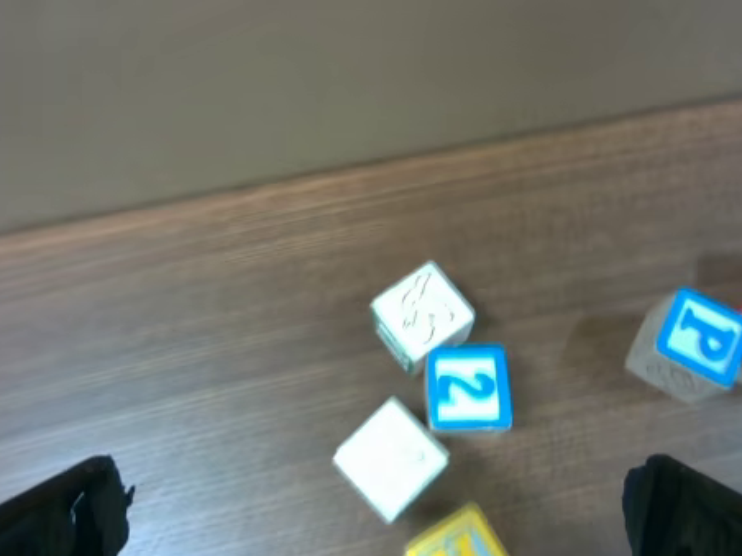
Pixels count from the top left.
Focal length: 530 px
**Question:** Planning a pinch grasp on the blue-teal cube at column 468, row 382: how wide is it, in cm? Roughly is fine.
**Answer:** approximately 3 centimeters

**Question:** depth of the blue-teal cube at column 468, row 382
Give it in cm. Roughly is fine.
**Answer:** approximately 20 centimeters

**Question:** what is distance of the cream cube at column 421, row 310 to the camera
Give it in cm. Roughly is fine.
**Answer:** approximately 21 centimeters

